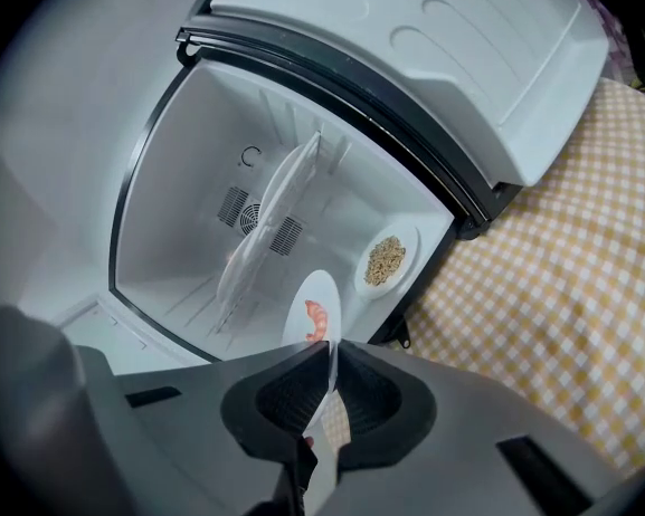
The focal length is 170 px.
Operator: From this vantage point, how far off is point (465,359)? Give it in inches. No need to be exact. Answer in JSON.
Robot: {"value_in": 5}
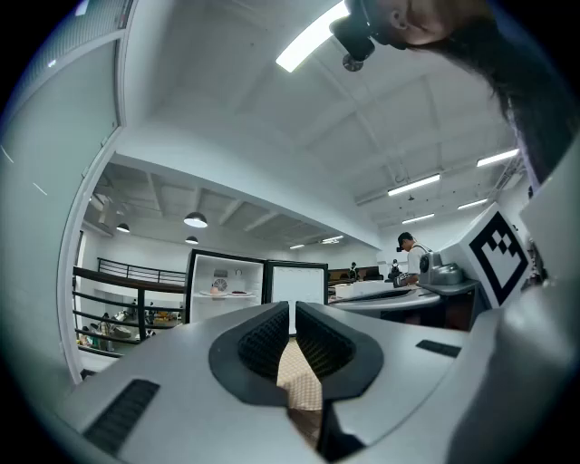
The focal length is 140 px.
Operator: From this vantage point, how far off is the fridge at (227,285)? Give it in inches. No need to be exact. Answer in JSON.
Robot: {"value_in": 32}
